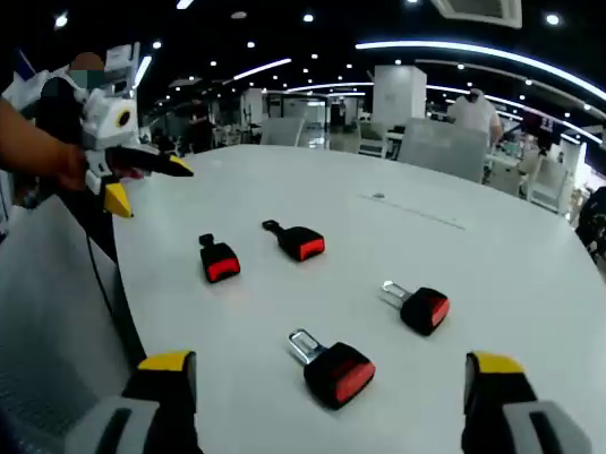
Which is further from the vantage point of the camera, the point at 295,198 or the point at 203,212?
the point at 295,198

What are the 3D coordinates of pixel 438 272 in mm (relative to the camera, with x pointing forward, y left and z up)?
(315, -205, -65)

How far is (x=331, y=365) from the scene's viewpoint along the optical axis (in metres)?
0.167

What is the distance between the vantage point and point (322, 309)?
26.2 centimetres

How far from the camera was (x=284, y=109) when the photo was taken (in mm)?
6200

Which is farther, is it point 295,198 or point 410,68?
point 410,68

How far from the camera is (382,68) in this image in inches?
178.22

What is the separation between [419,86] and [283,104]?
3.645 meters

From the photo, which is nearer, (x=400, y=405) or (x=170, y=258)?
(x=400, y=405)

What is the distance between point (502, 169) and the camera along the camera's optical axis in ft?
6.805

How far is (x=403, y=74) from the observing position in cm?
422.6

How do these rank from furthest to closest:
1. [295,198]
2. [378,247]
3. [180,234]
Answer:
[295,198], [180,234], [378,247]

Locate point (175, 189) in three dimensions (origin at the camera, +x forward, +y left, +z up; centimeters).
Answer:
(77.1, 46.3, 14.4)

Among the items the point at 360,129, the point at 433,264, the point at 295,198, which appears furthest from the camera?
the point at 360,129

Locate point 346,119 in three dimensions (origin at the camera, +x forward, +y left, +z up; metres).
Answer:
(6.077, -1.135, 3.005)

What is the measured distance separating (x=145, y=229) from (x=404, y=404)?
59.1 cm

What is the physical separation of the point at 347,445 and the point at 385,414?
0.140 ft

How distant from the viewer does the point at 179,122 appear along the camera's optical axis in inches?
220.15

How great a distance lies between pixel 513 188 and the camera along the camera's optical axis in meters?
1.976

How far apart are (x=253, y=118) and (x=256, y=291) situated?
677.4 centimetres

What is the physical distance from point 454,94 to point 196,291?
7101 millimetres

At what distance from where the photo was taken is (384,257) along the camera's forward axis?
35.8 cm

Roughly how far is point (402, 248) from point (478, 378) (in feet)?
1.118
